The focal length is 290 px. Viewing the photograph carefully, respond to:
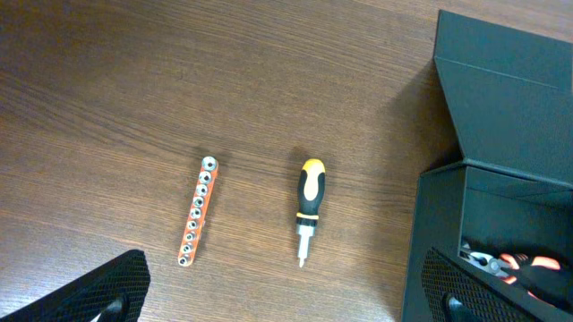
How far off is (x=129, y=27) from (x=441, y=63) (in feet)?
1.356

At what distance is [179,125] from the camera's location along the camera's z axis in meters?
0.348

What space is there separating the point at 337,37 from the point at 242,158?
209 mm

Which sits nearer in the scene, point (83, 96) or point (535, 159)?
point (535, 159)

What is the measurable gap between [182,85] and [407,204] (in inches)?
12.33

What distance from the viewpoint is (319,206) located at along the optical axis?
324mm

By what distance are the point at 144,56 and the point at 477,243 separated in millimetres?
472

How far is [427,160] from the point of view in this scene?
0.367m

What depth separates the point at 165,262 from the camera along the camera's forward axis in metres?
0.317

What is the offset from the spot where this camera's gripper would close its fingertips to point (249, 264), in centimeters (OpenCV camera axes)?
(-4.1, 8.1, 22.9)

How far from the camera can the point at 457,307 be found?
81mm

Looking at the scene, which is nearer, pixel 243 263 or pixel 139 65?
pixel 243 263

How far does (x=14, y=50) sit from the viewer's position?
0.349 meters

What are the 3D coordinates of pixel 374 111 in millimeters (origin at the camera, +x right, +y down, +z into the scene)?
(112, -65, 374)

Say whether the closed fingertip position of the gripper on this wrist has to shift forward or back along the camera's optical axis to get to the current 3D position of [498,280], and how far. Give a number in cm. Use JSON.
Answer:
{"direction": "back", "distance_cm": 2.6}

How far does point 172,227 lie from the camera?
1.065ft

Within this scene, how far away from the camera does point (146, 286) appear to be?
9.7 centimetres

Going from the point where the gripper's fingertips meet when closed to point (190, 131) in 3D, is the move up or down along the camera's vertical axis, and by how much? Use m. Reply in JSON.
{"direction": "up", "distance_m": 0.070}

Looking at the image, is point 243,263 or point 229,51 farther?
point 229,51

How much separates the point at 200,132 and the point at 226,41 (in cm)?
12.6

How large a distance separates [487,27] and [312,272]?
42.2 centimetres

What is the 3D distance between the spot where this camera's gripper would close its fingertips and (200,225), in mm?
244

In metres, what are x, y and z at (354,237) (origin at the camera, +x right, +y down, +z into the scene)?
(0.079, 0.089, 0.340)

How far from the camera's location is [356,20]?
399 mm

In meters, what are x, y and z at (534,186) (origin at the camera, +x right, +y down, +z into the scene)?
(0.264, 0.027, 0.307)
